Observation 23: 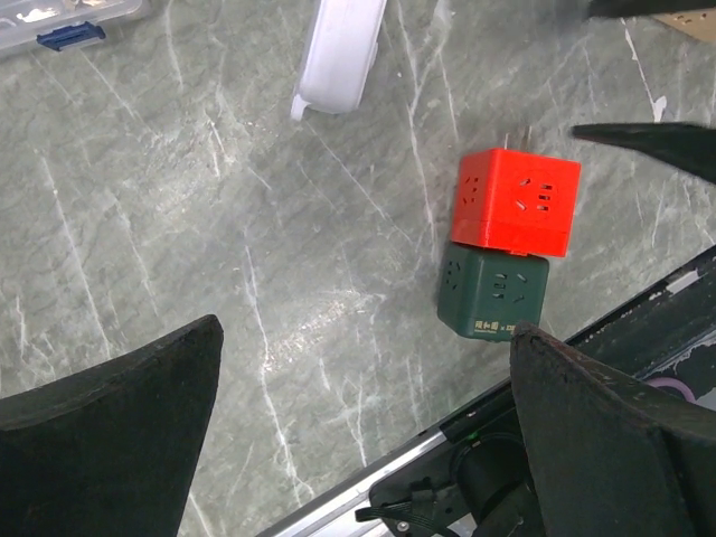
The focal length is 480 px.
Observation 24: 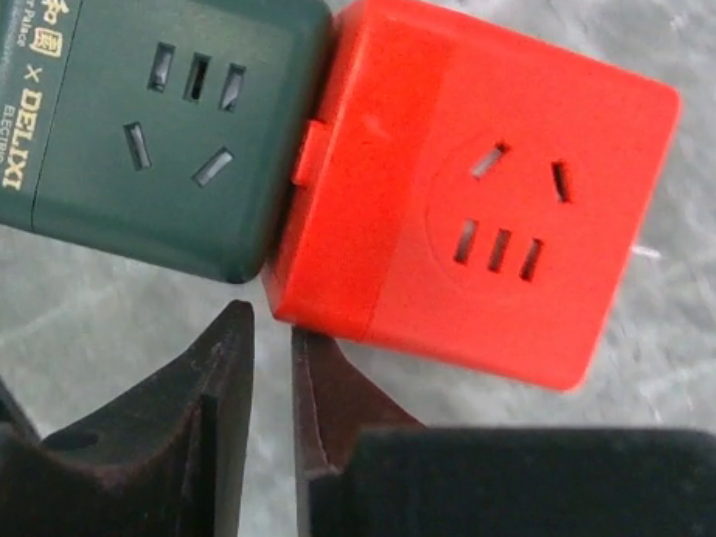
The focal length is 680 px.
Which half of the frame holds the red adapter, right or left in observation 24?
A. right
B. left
A
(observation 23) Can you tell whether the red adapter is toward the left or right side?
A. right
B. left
A
